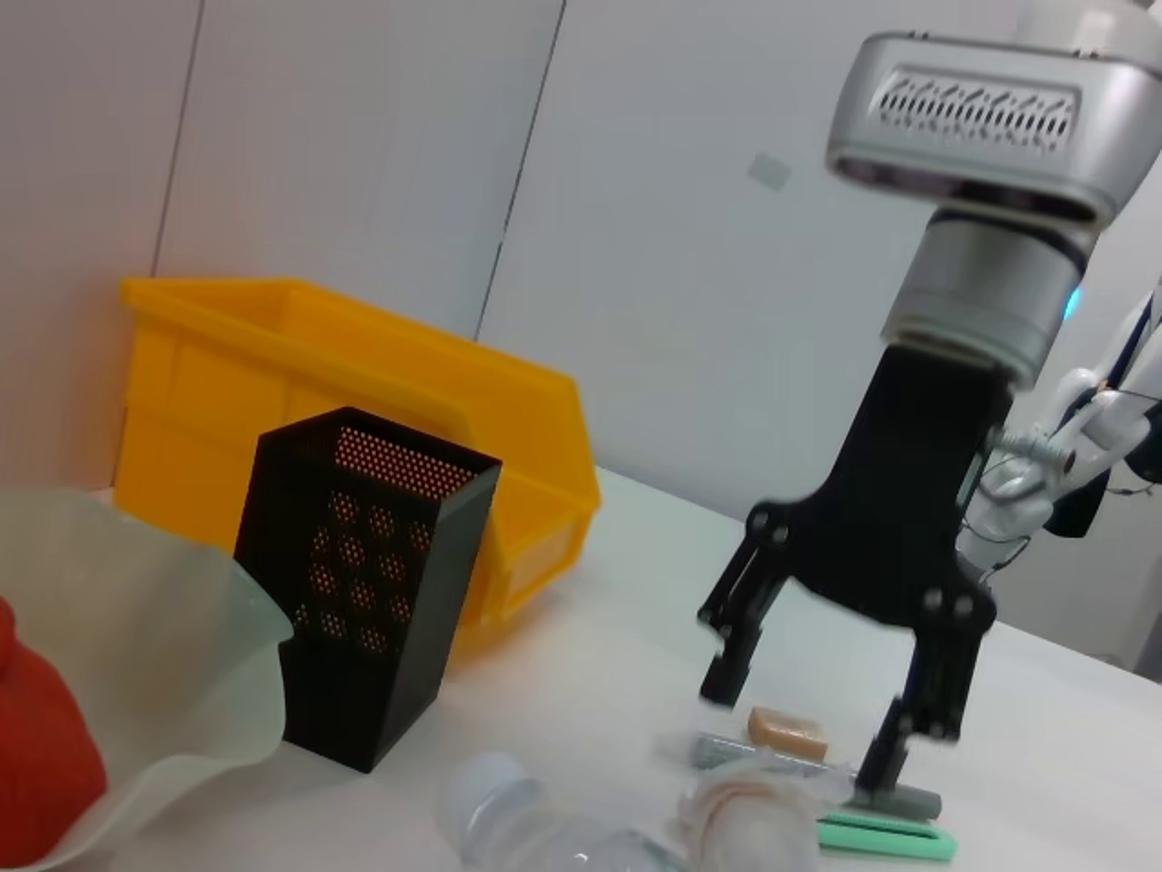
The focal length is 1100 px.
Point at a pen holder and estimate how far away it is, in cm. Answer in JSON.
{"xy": [365, 516], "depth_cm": 38.9}
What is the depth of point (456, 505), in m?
0.401
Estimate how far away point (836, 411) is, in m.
0.865
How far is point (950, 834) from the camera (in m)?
0.487
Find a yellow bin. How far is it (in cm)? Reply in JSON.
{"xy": [240, 358], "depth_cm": 50.3}
